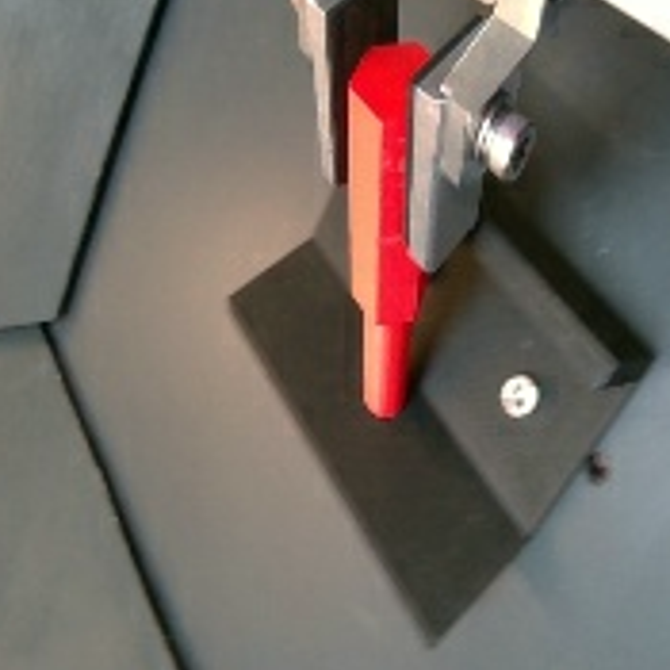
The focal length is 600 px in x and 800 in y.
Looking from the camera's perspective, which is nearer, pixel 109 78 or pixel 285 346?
pixel 285 346

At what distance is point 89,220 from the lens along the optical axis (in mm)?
368

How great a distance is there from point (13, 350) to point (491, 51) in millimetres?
371

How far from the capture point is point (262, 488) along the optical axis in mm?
273

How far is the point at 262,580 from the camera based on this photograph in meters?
0.273

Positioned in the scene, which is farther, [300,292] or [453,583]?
[300,292]

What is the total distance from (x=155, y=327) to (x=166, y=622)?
0.382 ft

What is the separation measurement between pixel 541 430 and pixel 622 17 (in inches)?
3.83

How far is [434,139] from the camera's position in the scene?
11.3 cm

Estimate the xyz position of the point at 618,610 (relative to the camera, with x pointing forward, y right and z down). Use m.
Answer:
(0.175, 0.085, 0.062)

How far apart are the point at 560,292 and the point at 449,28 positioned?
100 millimetres

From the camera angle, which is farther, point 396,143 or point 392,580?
point 392,580

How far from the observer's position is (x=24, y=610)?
0.320m

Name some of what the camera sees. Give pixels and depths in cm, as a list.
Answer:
- fixture (461, 442): 20.1 cm

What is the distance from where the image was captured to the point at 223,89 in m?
0.288

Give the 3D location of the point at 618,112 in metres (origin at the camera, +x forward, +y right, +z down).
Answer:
(0.174, 0.085, -0.050)

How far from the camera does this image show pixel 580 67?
18.1 centimetres

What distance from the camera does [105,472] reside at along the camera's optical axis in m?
0.357
